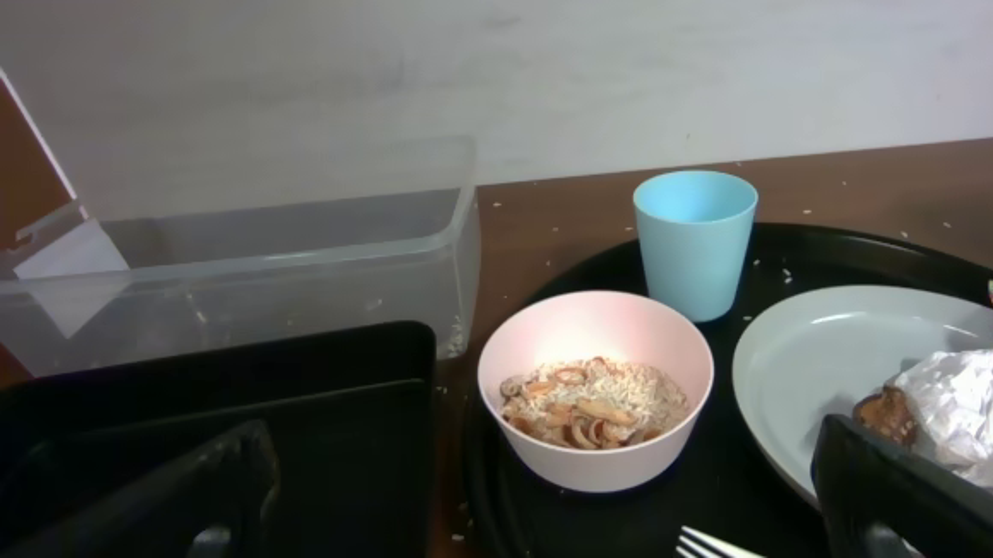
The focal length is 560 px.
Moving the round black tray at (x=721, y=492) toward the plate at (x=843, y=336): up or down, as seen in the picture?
Up

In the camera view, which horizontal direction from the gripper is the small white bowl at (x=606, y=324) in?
Right

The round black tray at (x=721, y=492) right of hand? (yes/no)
Yes

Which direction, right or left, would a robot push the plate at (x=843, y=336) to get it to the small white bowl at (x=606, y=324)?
Left

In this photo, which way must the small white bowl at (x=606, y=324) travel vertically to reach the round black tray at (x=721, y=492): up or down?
Down

